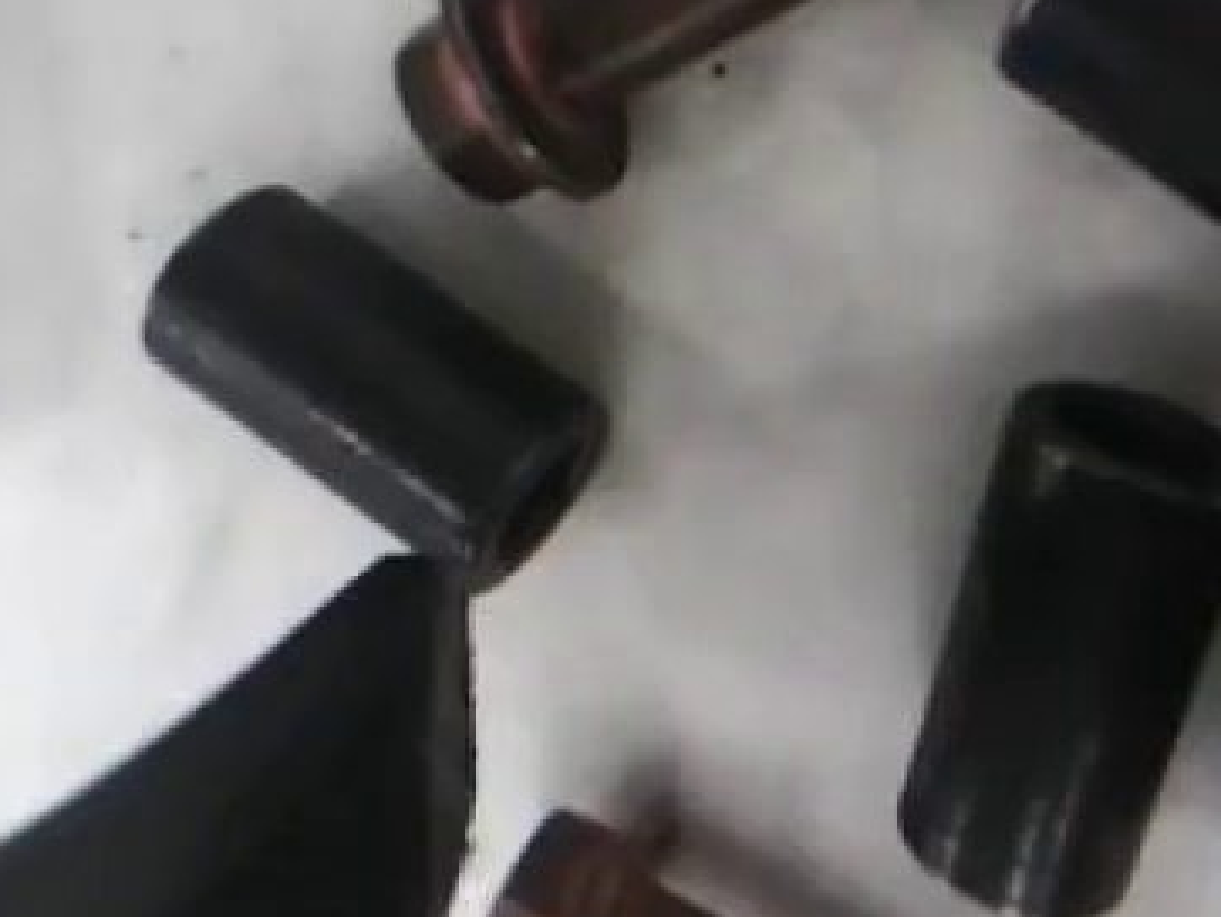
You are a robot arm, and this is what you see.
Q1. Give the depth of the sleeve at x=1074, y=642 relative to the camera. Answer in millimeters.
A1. Around 113 millimetres

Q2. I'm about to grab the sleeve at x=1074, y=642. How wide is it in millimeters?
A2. Around 17 millimetres

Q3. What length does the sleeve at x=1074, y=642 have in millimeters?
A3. Around 38 millimetres

